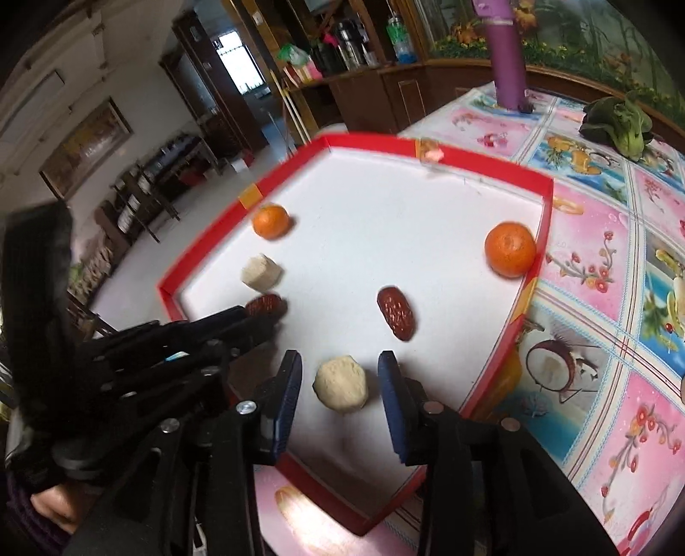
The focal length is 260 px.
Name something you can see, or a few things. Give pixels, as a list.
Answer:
- patterned tablecloth (600,265)

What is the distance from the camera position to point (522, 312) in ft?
0.333

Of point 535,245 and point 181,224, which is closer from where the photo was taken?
point 535,245

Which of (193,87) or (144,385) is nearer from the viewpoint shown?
(144,385)

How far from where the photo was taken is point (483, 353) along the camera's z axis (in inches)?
4.69

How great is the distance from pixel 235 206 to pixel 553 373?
29.0 cm

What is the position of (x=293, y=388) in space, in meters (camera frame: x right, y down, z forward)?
(-0.018, 0.039, 0.096)

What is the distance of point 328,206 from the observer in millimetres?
228

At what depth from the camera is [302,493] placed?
84mm

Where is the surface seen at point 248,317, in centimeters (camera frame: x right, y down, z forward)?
(-5.4, 1.7, 14.9)

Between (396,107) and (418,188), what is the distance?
127.1 centimetres

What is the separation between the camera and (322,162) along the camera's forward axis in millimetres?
284

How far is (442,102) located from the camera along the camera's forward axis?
3.351 feet

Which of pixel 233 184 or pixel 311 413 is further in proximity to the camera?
pixel 233 184

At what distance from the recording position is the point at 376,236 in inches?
7.42

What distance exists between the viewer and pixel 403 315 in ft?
0.440

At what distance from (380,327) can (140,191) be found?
328.3 cm

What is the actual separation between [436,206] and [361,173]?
0.310 ft
